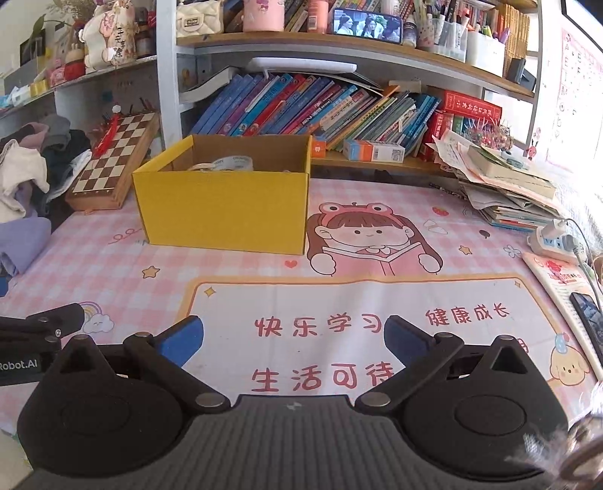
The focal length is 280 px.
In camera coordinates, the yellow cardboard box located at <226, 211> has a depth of 35 centimetres.
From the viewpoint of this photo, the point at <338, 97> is 59 centimetres away.
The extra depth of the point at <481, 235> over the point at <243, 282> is 12 centimetres.
